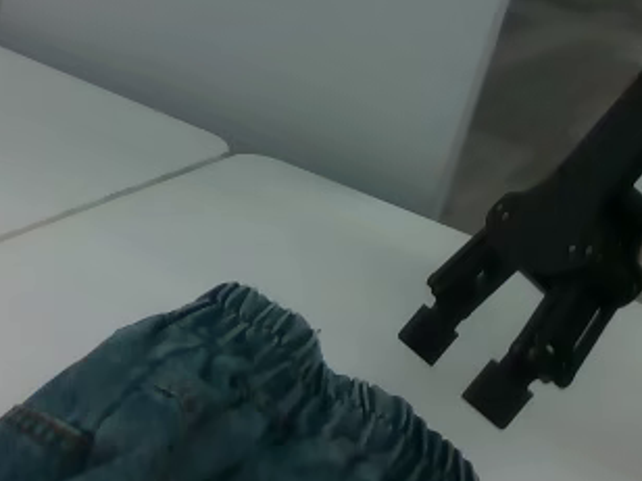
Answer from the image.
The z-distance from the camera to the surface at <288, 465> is 0.47 metres.
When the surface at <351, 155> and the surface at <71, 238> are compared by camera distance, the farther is the surface at <351, 155>.
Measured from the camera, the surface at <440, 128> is 0.87 metres away.
